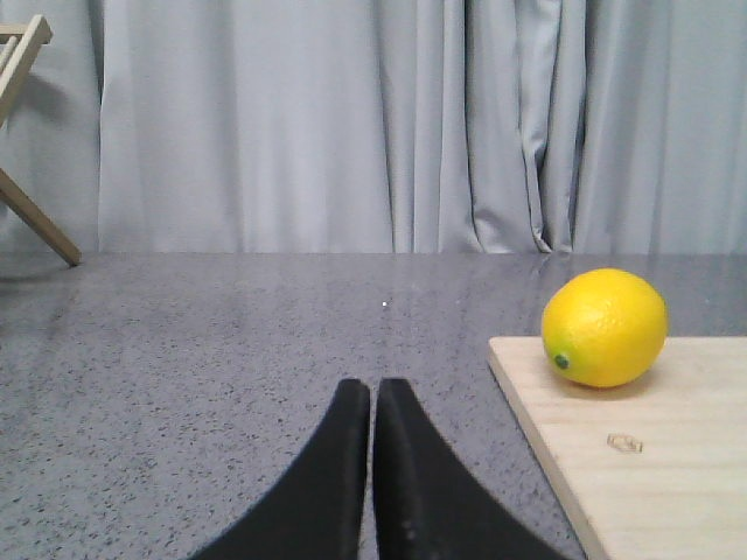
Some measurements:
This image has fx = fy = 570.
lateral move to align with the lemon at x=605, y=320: 13.5 centimeters right.
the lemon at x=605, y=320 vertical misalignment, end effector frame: 7.8 centimeters down.
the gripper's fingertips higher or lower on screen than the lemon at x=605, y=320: Lower.
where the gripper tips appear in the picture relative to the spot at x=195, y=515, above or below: Above.
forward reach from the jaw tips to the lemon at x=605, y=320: 19.7 centimeters.
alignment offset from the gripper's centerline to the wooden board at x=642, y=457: 13.4 centimeters right, 12.1 centimeters down.
